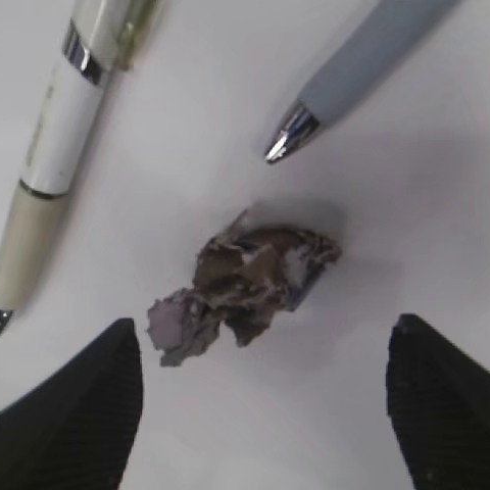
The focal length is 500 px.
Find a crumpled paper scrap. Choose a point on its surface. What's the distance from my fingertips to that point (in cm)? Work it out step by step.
Where the fingertips would meet: at (261, 331), depth: about 12.1 cm
Crumpled paper scrap: at (245, 281), depth: about 12.1 cm
Forward = object depth - fingertip depth = 12.1 - 12.1 = 0.0 cm
Right of the fingertips: about -0.4 cm
Down from the fingertips: about -1.2 cm
Distance = sqrt(forward^2 + right^2 + down^2) = sqrt(0.0^2 + (-0.4)^2 + (-1.2)^2) = 1.3 cm
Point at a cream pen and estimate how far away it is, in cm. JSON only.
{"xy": [55, 153], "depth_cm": 12.0}
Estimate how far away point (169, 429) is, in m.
0.17
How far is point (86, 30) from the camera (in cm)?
10.9
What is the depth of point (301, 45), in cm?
11.5
